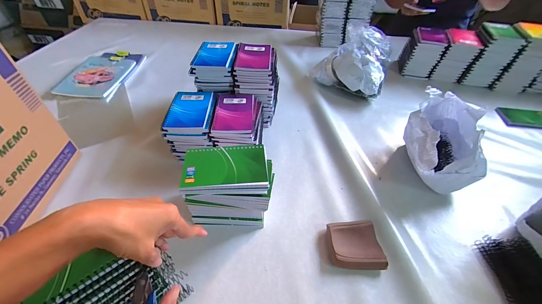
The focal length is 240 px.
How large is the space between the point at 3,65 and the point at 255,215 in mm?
478

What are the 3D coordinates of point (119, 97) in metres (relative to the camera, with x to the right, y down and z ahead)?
(-0.462, -0.165, 0.737)

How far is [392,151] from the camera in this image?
2.004 feet

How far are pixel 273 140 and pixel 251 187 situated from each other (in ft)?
0.953

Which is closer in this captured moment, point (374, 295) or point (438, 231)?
point (374, 295)

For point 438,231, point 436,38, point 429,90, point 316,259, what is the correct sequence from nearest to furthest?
point 316,259
point 438,231
point 429,90
point 436,38

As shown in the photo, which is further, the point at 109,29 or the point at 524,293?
the point at 109,29

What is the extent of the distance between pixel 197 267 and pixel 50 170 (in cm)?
35.7

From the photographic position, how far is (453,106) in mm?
579

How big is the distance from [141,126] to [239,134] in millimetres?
335

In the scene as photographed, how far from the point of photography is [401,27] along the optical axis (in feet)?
4.368

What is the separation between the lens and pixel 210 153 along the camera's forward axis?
401 mm

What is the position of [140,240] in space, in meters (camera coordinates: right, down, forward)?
(-0.126, 0.085, 0.232)

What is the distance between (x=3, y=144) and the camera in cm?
38.7

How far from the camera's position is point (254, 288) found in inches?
15.25

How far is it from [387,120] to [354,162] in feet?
0.760

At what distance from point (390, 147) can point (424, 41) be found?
0.438 metres

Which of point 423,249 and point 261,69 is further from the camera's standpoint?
point 261,69

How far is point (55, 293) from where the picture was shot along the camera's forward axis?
24.2 cm

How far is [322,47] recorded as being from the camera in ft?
3.503

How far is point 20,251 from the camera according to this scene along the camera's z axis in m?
0.170

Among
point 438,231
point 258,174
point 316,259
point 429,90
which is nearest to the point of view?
point 258,174

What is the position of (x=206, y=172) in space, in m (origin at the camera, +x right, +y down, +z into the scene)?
(-0.100, 0.031, 0.374)
